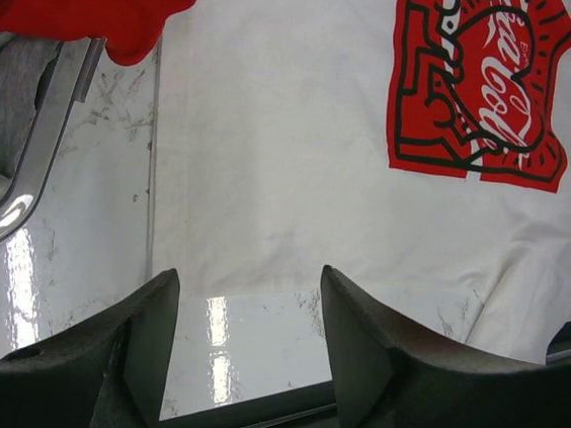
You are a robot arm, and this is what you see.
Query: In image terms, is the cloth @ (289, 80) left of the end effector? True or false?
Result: false
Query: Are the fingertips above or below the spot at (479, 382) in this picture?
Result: above
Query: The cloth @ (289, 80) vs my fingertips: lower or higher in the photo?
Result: higher
